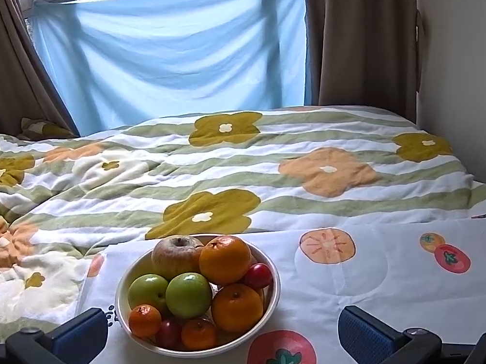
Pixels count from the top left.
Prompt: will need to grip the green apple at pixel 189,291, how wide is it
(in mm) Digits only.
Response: 51

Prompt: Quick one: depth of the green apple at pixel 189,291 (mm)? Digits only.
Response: 388

